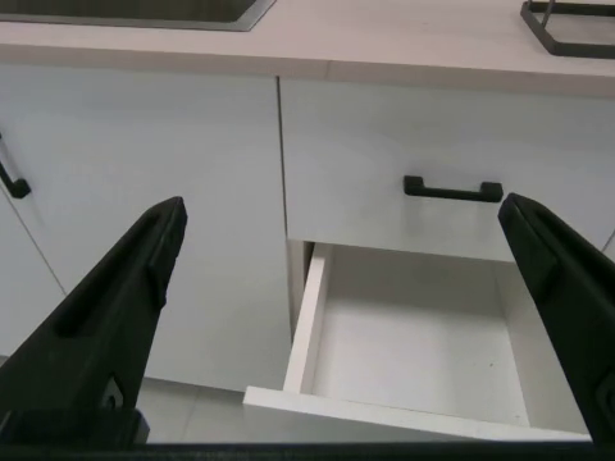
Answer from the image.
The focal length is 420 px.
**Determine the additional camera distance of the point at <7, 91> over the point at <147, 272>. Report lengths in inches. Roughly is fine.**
14

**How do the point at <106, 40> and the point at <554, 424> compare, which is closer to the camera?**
point at <106, 40>

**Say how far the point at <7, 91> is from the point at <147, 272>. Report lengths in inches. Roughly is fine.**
19

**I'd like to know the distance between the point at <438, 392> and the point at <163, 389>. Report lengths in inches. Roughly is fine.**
24

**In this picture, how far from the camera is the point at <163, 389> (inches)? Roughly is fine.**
35

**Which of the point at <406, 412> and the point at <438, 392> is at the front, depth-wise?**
point at <406, 412>

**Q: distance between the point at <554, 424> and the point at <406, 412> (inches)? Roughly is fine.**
9

